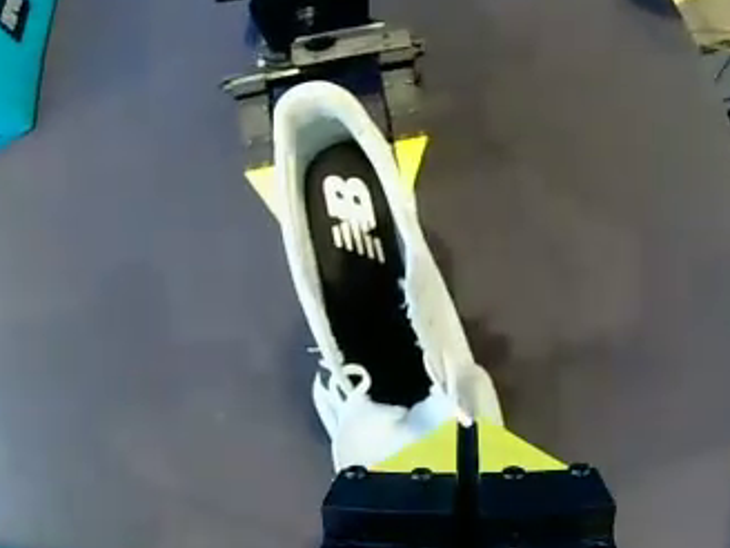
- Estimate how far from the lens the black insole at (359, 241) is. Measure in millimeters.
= 292
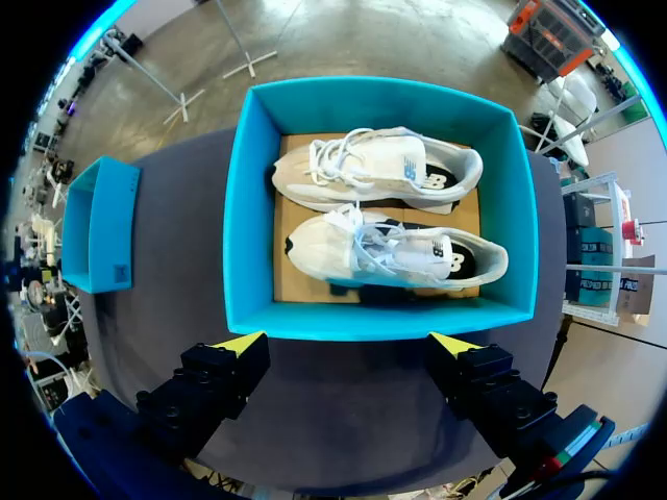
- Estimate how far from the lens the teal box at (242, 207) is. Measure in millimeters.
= 224
